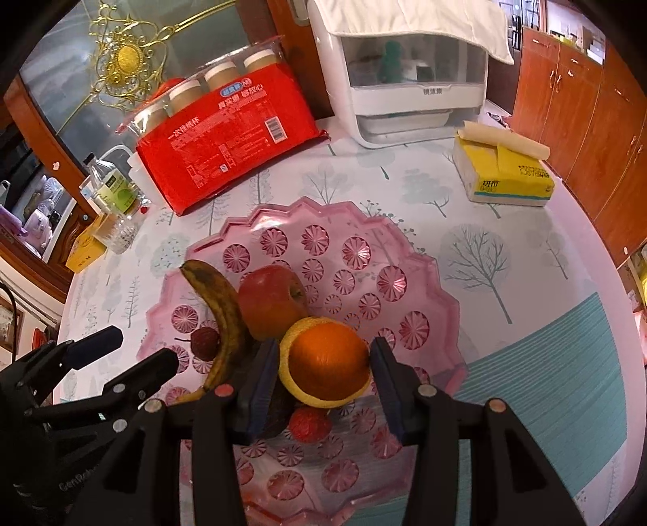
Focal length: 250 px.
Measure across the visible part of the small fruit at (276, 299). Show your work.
Real size ≈ 5.7 cm
Endpoints: (242, 317), (302, 287)
Size in the image = √((302 - 242)² + (317 - 287)²) = 67 px
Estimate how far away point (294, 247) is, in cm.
24.3
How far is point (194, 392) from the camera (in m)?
0.18
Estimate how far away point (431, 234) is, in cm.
26.1
